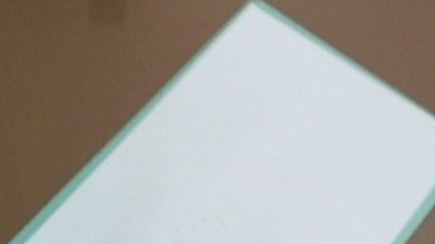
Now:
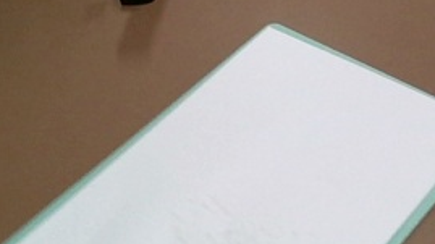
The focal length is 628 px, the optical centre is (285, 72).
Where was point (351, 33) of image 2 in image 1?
[338, 19]
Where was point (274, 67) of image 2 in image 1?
[260, 56]
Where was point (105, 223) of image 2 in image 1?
[105, 230]
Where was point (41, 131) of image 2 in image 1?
[20, 116]
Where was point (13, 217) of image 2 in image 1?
[8, 216]
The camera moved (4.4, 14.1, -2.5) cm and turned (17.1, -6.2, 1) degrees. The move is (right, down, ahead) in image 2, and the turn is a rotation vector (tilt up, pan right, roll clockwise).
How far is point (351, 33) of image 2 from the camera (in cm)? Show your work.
In image 1: (338, 19)
Lens distortion: small
Corrected for the turn = (338, 19) rotated by (-17.1, 6.2, -1) degrees = (410, 208)
Disparity in y = 208 - 33 = 175 px
Pixels from centre = 208 - 72 = 136 px
Depth = (focal length * move down - pixels from centre * move ahead) / disparity = (628 * 14.1 - 136 * (-2.5)) / 175 = (8854.8 - (-340)) / 175 = 9194.8 / 175 = 52.5 cm
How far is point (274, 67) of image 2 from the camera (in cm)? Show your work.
In image 1: (260, 56)
Lens distortion: small
Corrected for the turn = (260, 56) rotated by (-17.1, 6.2, -1) degrees = (330, 248)
Disparity in y = 248 - 67 = 181 px
Pixels from centre = 248 - 72 = 176 px
Depth = (focal length * move down - pixels from centre * move ahead) / disparity = (628 * 14.1 - 176 * (-2.5)) / 181 = (8854.8 - (-440)) / 181 = 9294.8 / 181 = 51.4 cm
